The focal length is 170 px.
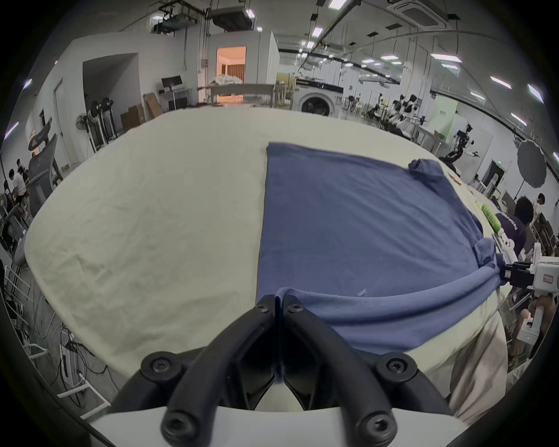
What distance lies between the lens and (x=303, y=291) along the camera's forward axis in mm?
149

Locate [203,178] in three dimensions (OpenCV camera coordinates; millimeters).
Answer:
(-129, -76, 258)

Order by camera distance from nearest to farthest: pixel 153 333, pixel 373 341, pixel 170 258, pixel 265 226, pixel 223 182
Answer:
pixel 153 333 → pixel 373 341 → pixel 170 258 → pixel 265 226 → pixel 223 182

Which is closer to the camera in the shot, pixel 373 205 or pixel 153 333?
pixel 153 333

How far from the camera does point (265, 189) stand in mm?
252

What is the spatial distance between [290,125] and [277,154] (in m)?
0.307

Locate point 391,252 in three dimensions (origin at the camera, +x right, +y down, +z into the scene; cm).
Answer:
(14.9, 3.9, 18.7)

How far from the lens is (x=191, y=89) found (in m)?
4.141

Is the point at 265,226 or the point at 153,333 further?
the point at 265,226

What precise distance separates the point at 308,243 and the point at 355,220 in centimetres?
8.8

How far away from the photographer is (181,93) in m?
3.890

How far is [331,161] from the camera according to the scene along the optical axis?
34.8 centimetres

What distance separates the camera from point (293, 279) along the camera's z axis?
15.7 cm

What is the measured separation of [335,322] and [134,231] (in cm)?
26.0

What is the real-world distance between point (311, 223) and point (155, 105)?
19.686ft

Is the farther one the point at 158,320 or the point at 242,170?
the point at 242,170

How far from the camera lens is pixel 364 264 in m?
0.173

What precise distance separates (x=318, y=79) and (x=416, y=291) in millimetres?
2317

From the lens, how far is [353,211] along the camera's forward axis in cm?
23.8

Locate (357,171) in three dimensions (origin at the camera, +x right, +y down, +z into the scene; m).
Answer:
(0.172, -0.116, 0.332)

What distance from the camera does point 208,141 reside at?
378 millimetres

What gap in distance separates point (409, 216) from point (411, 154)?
0.610 meters

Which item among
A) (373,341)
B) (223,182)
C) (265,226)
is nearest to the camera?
(373,341)
